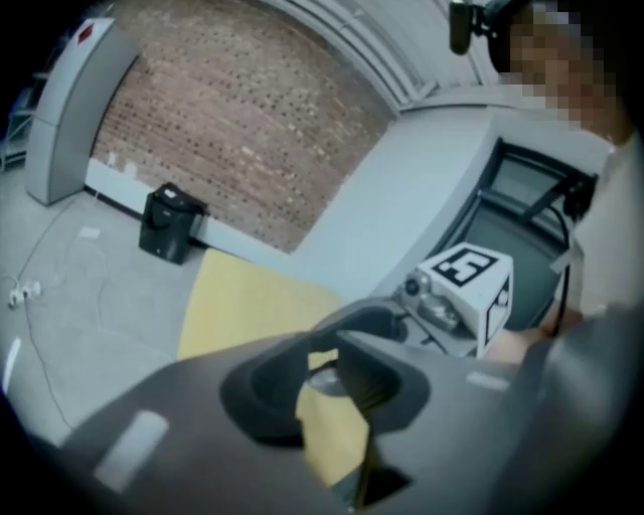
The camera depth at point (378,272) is thirty-six inches.
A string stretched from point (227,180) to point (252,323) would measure fifty-six inches.
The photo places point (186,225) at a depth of thirty-five inches.
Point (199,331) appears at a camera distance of eight inches.
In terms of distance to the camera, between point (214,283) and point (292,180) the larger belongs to point (292,180).
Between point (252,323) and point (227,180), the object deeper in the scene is point (227,180).
